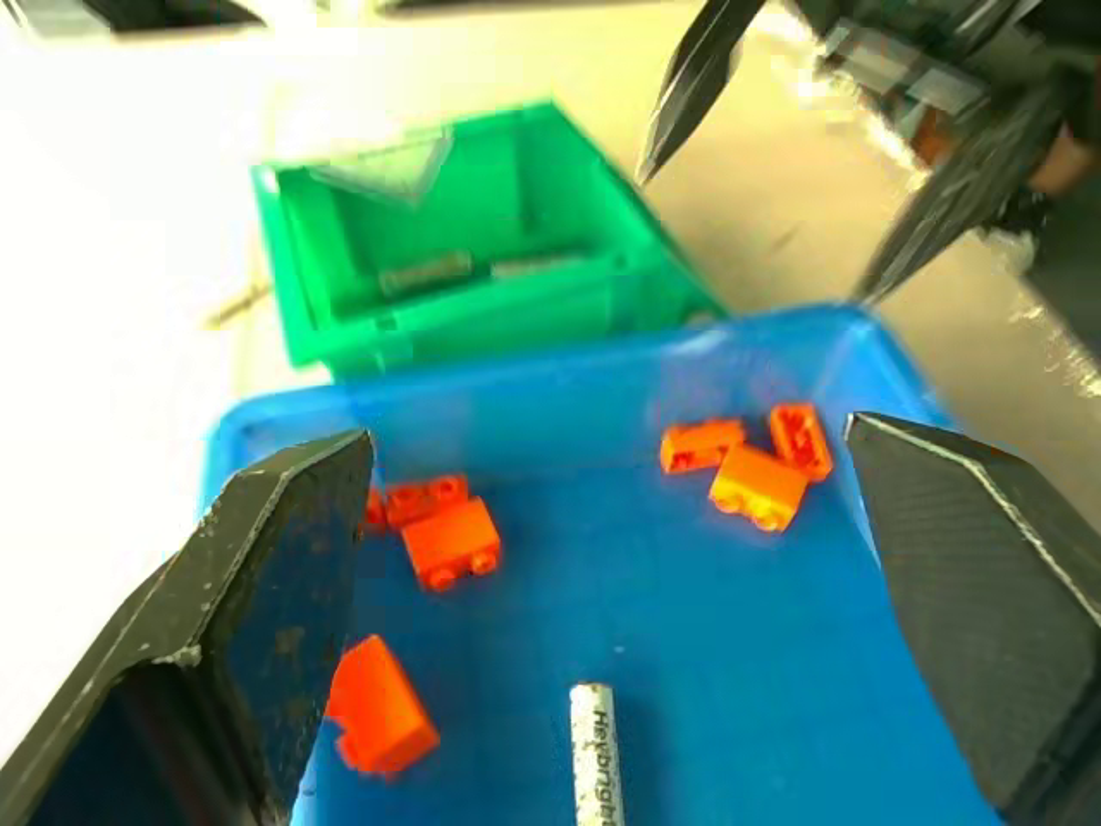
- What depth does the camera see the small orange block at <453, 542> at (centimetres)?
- approx. 24.0 centimetres
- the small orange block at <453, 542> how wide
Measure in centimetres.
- approx. 3.0 centimetres
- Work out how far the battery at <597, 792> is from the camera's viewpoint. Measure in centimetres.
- approx. 19.8 centimetres
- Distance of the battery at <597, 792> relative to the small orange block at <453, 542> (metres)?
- approx. 0.091 metres
